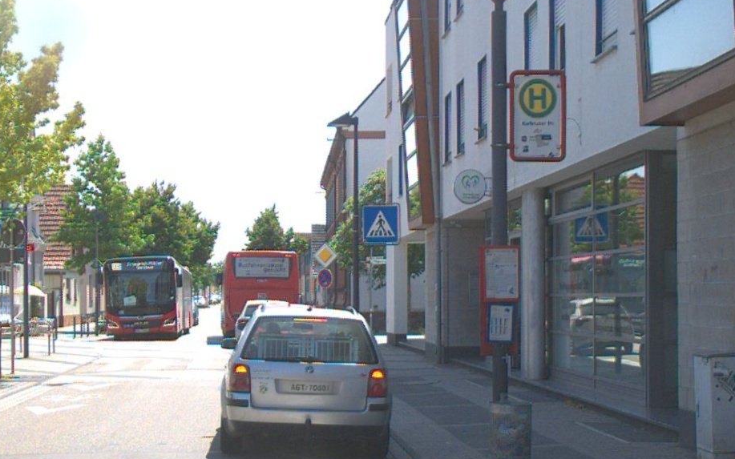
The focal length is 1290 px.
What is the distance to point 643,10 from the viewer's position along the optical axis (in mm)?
13117

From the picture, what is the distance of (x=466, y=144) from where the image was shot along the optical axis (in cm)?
2680

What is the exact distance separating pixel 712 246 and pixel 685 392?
164 centimetres

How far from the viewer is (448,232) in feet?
98.6

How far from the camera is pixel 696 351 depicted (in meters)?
13.0

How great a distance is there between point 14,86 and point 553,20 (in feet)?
36.5

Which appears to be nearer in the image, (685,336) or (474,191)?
(685,336)

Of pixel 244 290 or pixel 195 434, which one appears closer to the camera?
pixel 195 434

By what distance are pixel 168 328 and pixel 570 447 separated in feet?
111

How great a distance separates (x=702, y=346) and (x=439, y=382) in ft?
36.2

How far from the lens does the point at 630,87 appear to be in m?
15.4

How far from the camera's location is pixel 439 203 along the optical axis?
3017 cm

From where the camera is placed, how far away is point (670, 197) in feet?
53.1

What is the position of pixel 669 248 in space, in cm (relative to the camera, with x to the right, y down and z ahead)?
(371, 23, 1618)

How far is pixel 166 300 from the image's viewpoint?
46.2 m

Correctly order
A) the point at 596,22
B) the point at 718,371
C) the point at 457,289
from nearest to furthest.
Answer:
the point at 718,371, the point at 596,22, the point at 457,289

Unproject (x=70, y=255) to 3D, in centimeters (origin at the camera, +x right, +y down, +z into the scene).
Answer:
(-1623, 135, 6993)

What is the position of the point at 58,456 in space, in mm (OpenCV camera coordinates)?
(-3079, 2154, 12665)

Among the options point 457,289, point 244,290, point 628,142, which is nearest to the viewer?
point 628,142

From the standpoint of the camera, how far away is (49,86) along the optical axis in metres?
25.7

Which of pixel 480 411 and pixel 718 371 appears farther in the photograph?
pixel 480 411

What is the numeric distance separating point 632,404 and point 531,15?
734cm

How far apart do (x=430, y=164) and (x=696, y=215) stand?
17395 millimetres
